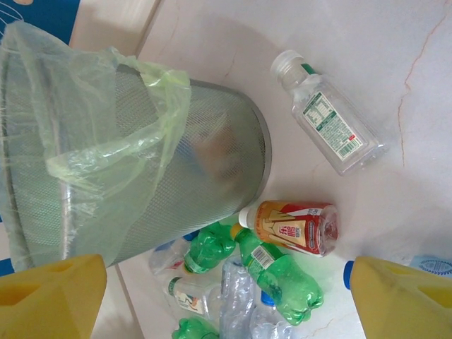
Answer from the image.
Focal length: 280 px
Operator: Someone who gets it right says the red-labelled bottle at pixel (293, 228) is on which side of the gripper in the camera view, left or right?
[A] left [B] right
Robot: B
Operator: From the camera's view, which side of the gripper, left or right, is the same side the red-labelled bottle at pixel (293, 228) is on?
[A] right [B] left
Robot: A
